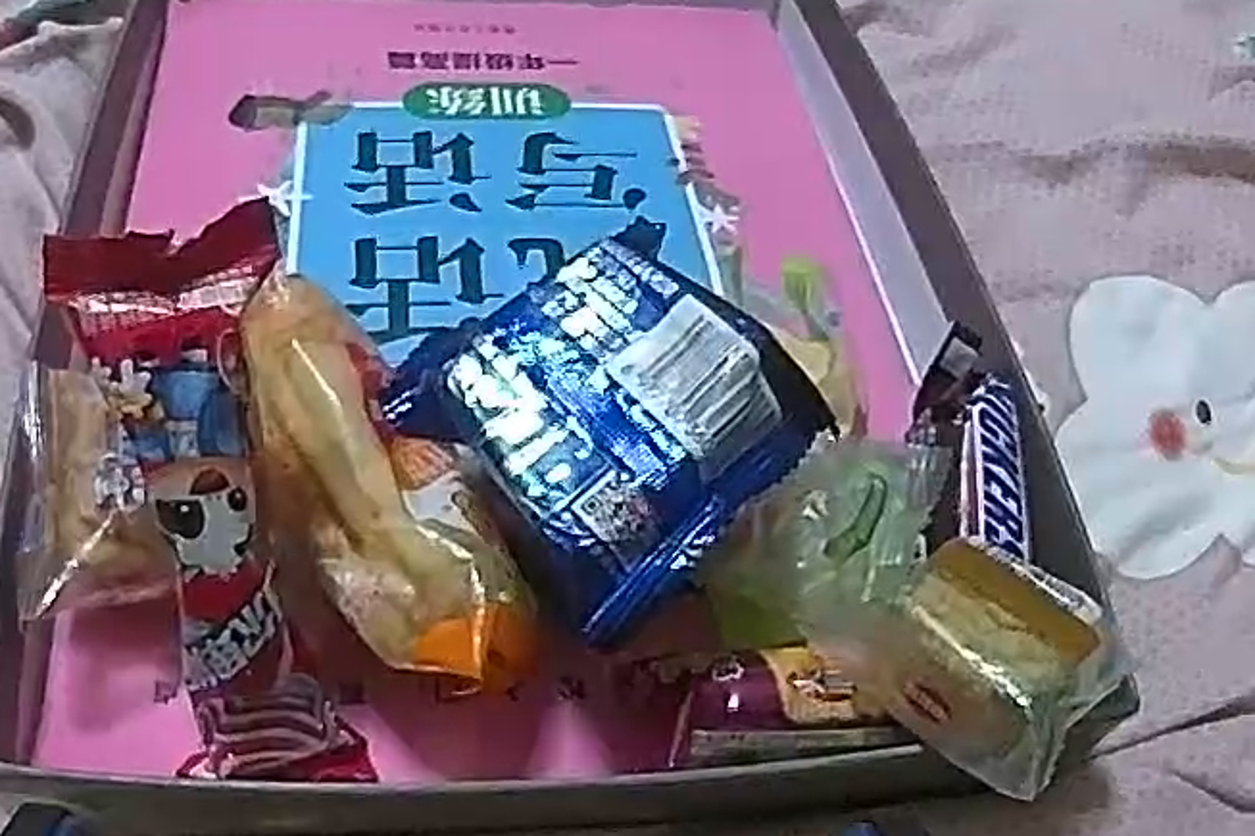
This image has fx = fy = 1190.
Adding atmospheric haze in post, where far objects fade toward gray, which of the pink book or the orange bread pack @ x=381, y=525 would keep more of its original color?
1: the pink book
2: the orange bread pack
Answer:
2
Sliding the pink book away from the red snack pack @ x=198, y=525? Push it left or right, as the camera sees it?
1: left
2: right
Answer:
2
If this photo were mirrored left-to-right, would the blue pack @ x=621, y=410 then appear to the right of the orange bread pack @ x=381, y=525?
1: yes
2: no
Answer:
2
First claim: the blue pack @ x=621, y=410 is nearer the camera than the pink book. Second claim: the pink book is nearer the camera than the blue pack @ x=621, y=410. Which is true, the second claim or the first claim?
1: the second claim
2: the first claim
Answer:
2
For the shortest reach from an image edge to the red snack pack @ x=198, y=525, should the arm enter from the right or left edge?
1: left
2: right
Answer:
1
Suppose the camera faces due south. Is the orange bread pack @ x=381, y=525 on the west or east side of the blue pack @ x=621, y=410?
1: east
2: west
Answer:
1
